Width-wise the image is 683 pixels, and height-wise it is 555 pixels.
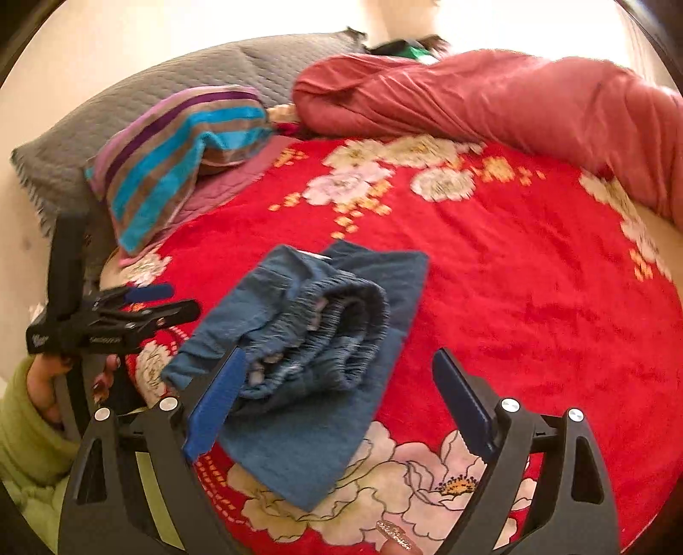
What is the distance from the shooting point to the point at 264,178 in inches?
24.46

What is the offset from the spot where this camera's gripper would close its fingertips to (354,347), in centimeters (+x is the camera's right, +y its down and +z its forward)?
(1.0, 1.0, 5.1)

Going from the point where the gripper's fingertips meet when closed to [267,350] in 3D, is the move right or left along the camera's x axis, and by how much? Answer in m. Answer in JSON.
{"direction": "left", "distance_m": 0.051}

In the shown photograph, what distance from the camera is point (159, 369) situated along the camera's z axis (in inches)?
9.55

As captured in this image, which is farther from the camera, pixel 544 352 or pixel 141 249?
pixel 141 249

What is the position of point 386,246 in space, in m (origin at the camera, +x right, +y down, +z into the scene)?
(0.055, -0.042, 0.301)

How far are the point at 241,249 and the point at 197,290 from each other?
9.4 centimetres

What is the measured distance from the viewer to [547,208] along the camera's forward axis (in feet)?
0.897

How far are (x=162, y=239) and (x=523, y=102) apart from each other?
0.868m

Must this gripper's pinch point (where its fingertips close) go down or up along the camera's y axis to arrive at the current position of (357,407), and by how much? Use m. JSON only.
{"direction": "down", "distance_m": 0.047}

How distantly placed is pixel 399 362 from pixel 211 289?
10.43 inches

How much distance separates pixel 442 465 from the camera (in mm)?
123

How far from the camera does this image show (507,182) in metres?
0.340

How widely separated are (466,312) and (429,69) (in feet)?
2.198

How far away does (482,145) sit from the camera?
0.431m

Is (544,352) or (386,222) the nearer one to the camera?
(544,352)

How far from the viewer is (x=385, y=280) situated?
0.230 metres

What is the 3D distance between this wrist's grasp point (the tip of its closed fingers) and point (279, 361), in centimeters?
6.6

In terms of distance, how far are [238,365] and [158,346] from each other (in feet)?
0.833

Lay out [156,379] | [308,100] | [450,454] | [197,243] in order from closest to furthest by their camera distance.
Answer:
[450,454], [156,379], [197,243], [308,100]

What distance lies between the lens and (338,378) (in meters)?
0.161

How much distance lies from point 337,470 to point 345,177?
465 millimetres

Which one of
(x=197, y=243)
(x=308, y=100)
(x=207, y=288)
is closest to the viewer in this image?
(x=207, y=288)

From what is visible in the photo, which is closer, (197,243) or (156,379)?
(156,379)

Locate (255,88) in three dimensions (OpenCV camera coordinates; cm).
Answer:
(-37.6, -87.7, 90.6)

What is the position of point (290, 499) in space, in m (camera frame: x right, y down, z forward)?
(-0.029, 0.127, 0.112)

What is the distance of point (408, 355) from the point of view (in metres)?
0.195
